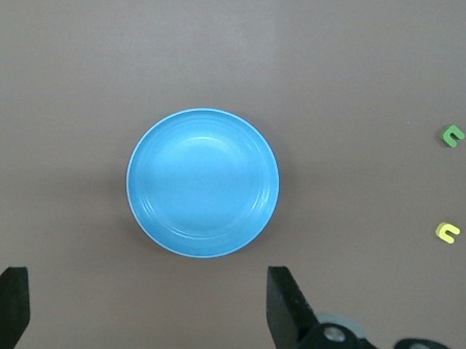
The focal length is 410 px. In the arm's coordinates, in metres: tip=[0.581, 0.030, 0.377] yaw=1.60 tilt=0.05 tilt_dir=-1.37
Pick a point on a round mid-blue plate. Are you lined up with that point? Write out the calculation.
Round mid-blue plate: pixel (203, 172)
Where the gripper would land: (180, 142)
Gap right in the image ≈ 0.030 m
Gap up in the image ≈ -0.042 m
Image right, in the arm's axes = (cos(yaw), sin(yaw)) = (cos(1.60), sin(1.60)) = (-0.029, 1.000)
Image up, in the arm's axes = (-sin(yaw), cos(yaw)) = (-1.000, -0.029)
Move = gap right × image right + gap up × image up = 0.030 × (-0.029, 1.000) + (-0.042) × (-1.000, -0.029) = (0.041, 0.031) m
Target = tip + move = (0.581, 0.030) + (0.041, 0.031) = (0.622, 0.061) m
Length of the move = √(0.041² + 0.031²) = 0.051 m
Lined up (within 0.02 m)? 0.051 ≥ 0.02, so no
